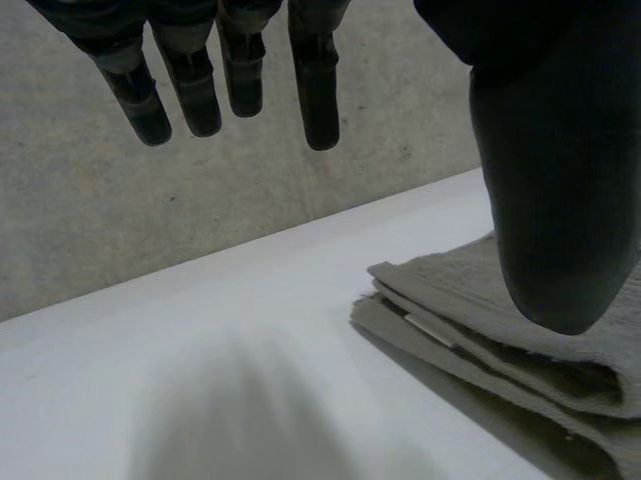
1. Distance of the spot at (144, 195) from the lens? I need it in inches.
22.8
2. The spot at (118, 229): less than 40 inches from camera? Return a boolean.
True
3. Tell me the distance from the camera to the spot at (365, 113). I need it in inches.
27.2
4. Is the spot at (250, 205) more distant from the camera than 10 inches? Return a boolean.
True
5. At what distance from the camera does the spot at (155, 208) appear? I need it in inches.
23.1
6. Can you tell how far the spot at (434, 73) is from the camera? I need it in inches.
28.8
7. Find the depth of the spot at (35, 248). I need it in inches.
21.1
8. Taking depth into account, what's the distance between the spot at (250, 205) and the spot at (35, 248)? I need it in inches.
12.0
